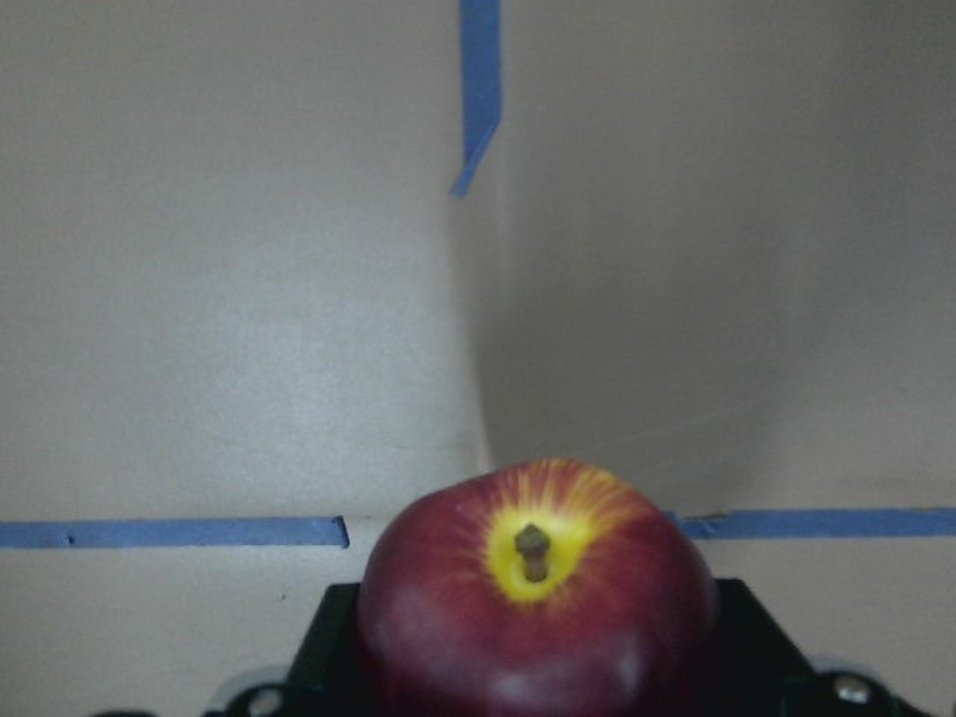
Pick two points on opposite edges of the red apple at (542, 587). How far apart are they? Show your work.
Real span ≈ 6.7 cm
Edge pixels: (360, 587), (714, 587)
Span in pixels = 714 − 360 = 354 px
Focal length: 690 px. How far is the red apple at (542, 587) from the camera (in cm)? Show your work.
Depth = focal length × real span ÷ span in pixels = 690 × 6.7 ÷ 354 = 13.1 cm
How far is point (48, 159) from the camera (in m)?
0.181
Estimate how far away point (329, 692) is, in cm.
11.6
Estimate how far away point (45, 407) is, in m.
0.205
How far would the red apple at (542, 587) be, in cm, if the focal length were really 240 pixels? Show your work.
Depth = focal length × real span ÷ span in pixels = 240 × 6.7 ÷ 354 = 4.5 cm
